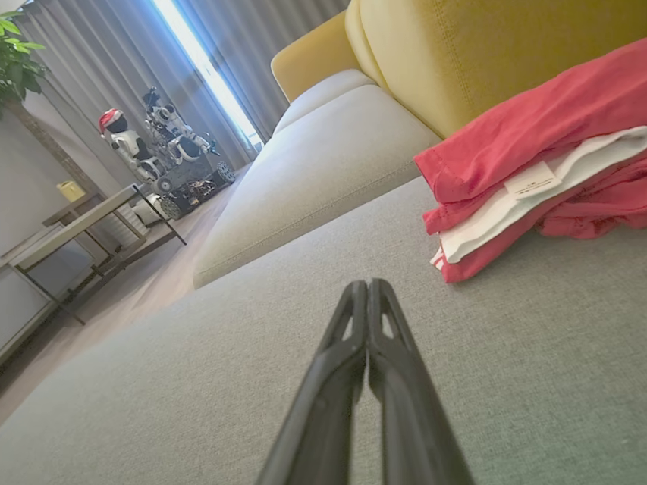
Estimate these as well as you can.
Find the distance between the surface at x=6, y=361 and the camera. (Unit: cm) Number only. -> 240.6
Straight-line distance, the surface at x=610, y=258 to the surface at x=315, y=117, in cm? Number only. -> 128.7
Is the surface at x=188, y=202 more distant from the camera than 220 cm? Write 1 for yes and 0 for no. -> 1
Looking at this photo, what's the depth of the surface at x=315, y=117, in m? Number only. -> 1.380
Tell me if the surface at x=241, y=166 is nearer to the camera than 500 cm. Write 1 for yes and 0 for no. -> 1
